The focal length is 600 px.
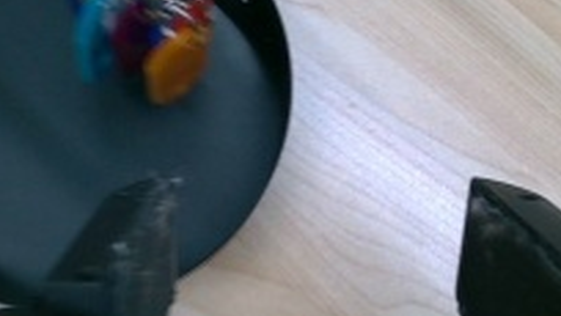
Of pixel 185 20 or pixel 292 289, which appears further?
pixel 292 289

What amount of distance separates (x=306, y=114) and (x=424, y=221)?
2.50 inches

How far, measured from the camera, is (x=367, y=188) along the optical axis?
238mm

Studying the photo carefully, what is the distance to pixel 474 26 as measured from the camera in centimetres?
25.8

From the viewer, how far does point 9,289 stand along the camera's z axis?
0.214m

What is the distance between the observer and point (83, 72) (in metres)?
0.233

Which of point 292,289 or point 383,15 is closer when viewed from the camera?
point 292,289

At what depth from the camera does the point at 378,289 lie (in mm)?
230

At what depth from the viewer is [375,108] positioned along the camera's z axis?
0.805 feet

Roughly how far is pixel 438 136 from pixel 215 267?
10.4cm

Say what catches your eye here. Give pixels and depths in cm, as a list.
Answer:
- keys (136, 20): 19.4 cm

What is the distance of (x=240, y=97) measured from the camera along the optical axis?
0.240 metres

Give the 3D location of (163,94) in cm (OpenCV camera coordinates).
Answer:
(-4.2, -2.3, 21.9)

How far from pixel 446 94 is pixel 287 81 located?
0.067 metres

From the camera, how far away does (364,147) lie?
0.241 meters

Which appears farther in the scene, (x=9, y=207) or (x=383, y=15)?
(x=383, y=15)

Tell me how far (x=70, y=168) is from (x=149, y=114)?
0.037 metres

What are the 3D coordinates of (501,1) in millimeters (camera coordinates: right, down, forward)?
(94, -66, 262)
